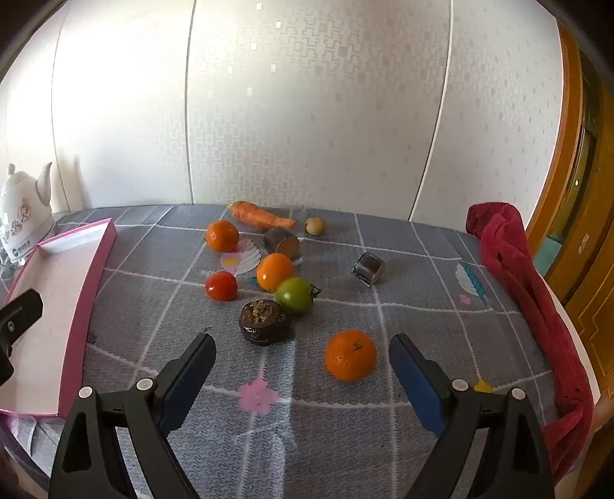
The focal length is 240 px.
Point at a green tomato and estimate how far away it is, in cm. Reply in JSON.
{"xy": [295, 293], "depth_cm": 20.6}
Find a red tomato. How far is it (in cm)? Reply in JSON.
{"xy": [220, 286], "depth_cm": 21.2}
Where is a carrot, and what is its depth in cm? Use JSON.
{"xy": [246, 212], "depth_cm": 32.0}
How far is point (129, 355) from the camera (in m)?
0.159
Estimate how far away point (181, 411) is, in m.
0.066
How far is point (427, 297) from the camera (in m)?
0.252
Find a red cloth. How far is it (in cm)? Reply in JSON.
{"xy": [495, 224], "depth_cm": 32.2}
